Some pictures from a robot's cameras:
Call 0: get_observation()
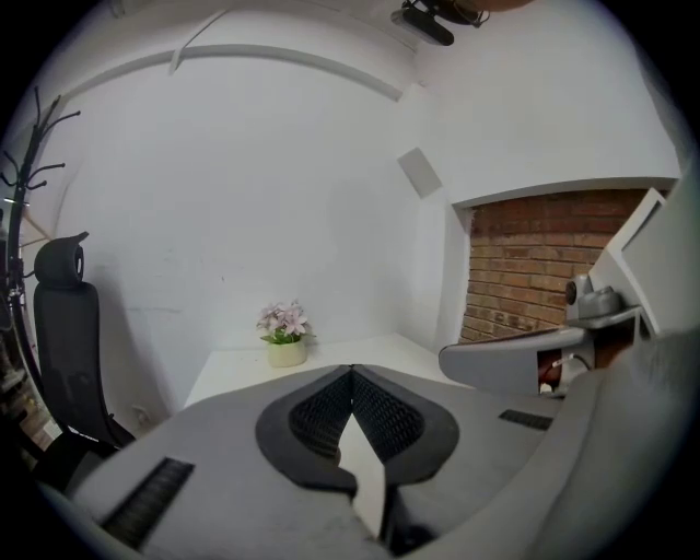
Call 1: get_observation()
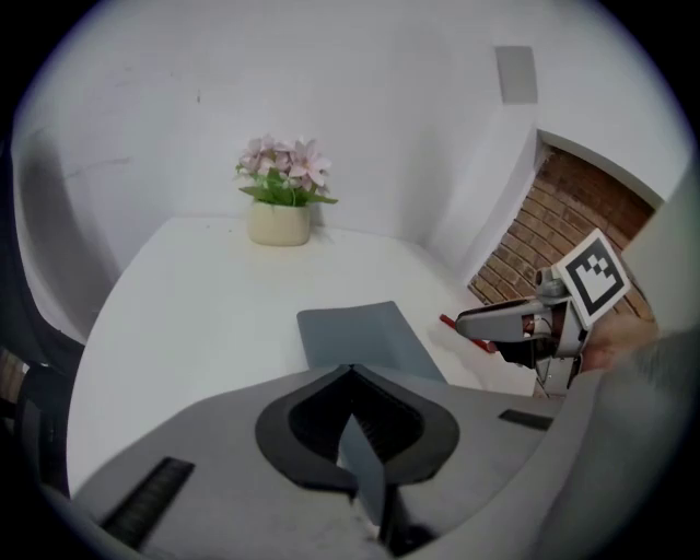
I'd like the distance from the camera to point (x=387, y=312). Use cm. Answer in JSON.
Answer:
{"answer_cm": 26.4}
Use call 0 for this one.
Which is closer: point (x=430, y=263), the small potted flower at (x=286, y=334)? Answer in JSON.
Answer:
{"answer": "small potted flower at (x=286, y=334)"}
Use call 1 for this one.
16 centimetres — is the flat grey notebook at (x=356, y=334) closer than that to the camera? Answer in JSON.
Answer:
{"answer": false}
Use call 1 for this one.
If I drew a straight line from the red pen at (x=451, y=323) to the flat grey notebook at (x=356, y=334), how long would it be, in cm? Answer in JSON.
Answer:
{"answer_cm": 21.2}
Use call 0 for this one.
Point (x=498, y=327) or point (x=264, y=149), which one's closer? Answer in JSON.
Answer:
{"answer": "point (x=264, y=149)"}
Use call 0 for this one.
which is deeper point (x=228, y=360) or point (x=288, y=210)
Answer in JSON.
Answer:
{"answer": "point (x=288, y=210)"}
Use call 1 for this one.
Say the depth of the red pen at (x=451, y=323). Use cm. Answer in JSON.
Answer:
{"answer_cm": 29.3}
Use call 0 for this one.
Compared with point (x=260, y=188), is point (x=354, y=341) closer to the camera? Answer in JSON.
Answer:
{"answer": false}
